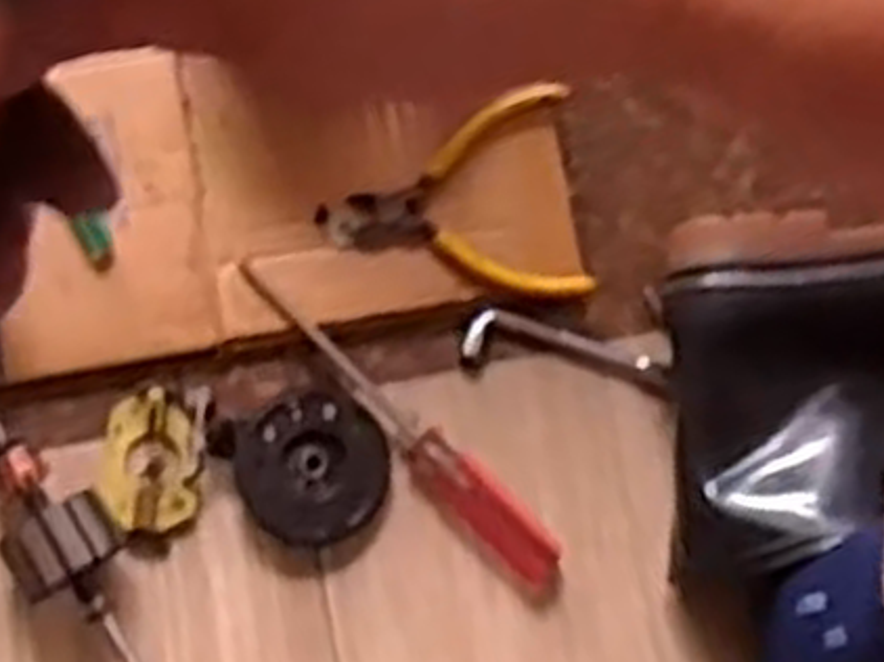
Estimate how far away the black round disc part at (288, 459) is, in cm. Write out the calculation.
Edge pixels: (271, 400), (355, 537)
True span parallel to the image plane ~ 7.4 cm
Span in pixels = sqrt((355 - 271)**2 + (537 - 400)**2) = 161 px
Focal length ~ 1590 px
Depth = focal length * true span / span in pixels = 1590 * 7.4 / 161 = 73.1 cm
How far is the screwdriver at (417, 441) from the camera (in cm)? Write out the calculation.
Edge pixels: (238, 270), (560, 584)
True span parallel to the image plane ~ 20.9 cm
Span in pixels = sqrt((560 - 238)**2 + (584 - 270)**2) = 450 px
Depth = focal length * true span / span in pixels = 1590 * 20.9 / 450 = 73.8 cm
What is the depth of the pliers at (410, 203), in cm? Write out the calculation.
Edge pixels: (314, 218), (595, 289)
True span parallel to the image plane ~ 13.7 cm
Span in pixels = sqrt((595 - 314)**2 + (289 - 218)**2) = 290 px
Depth = focal length * true span / span in pixels = 1590 * 13.7 / 290 = 75.1 cm
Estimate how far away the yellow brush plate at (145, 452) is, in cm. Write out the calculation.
Edge pixels: (152, 384), (152, 538)
True span parallel to the image plane ~ 7.1 cm
Span in pixels = 538 - 384 = 154 px
Depth = focal length * true span / span in pixels = 1590 * 7.1 / 154 = 73.3 cm
